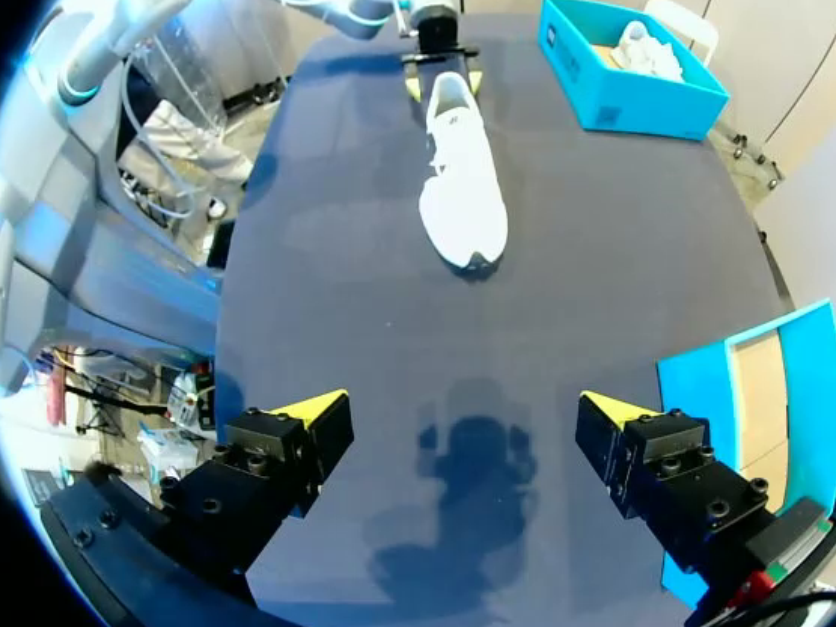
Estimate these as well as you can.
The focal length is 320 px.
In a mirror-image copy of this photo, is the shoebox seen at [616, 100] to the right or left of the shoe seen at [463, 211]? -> left
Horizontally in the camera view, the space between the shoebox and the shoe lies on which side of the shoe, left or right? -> right
